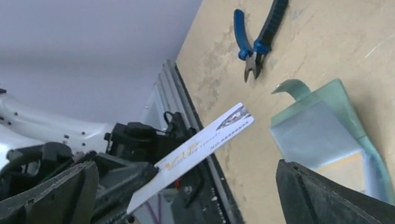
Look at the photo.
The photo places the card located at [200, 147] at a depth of 20.3 centimetres.
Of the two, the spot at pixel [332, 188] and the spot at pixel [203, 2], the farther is the spot at pixel [203, 2].
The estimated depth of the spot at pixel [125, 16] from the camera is 75.0 centimetres.
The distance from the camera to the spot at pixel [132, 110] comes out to 90.7 centimetres.
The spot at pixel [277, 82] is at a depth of 45.3 centimetres.
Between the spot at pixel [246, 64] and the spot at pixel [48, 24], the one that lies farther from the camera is the spot at pixel [48, 24].
